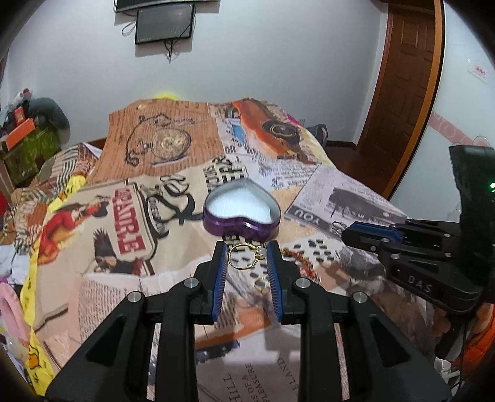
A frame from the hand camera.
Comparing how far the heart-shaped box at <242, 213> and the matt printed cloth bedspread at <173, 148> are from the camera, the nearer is the heart-shaped box.
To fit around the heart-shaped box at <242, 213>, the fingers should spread 0.101 m.
